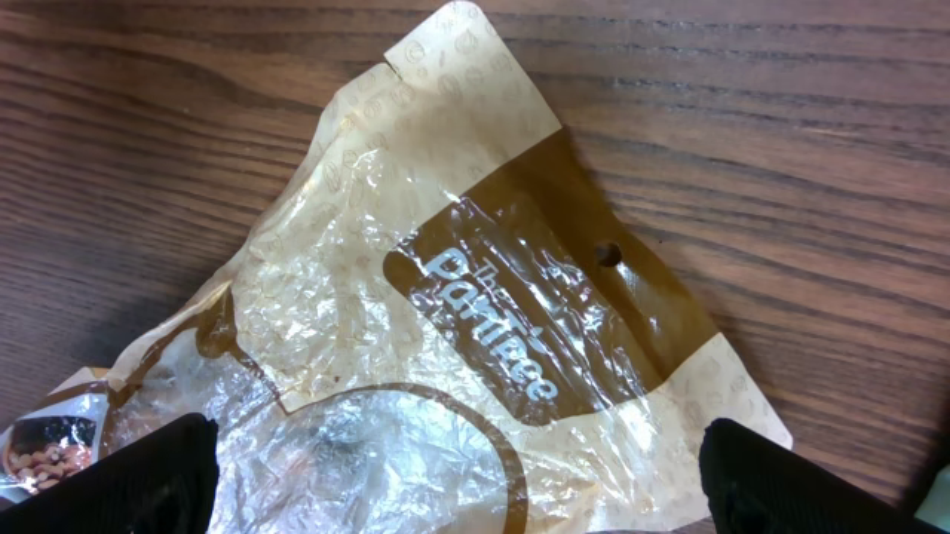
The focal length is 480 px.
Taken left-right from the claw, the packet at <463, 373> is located 0.2 cm to the left.
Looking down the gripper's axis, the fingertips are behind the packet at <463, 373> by 4.2 cm.
